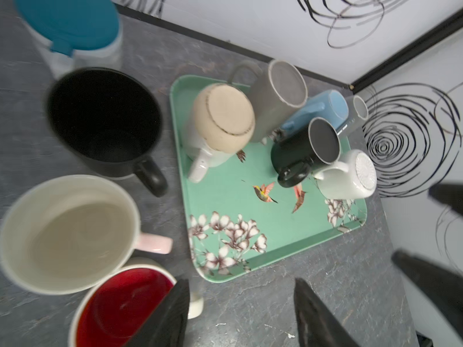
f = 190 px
Picture a shutter sliding down over the image from the top. Which gets covered first: the white mug at [57, 263] or the black mug at [310, 149]?
[A] the white mug
[B] the black mug
B
After rotating the photo 90 degrees clockwise, is the black mug at [310, 149] higher or lower than the white mug at [57, 263]?
[A] lower
[B] higher
A
Would the white mug at [57, 263] lead if the white mug at [57, 263] and the black mug at [310, 149] got reeled in toward the camera together?
[A] no
[B] yes
B
Is more or less of the black mug at [310, 149] found on the photo's left half than on its right half?
[A] more
[B] less
B
A gripper starting at the camera moves straight at a fixed speed. Which of the white mug at [57, 263] or the black mug at [310, 149] takes less time to reach?
[A] the black mug
[B] the white mug
B
